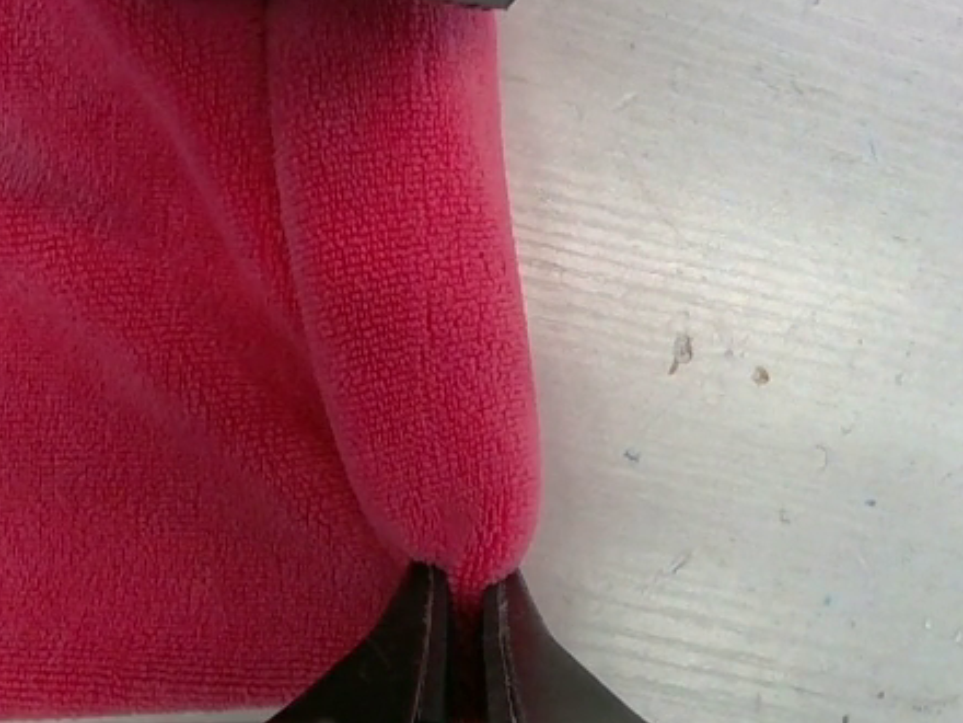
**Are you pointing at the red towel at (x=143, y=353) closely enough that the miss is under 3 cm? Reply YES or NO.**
NO.

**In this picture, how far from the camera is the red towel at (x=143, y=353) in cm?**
14.6 cm.

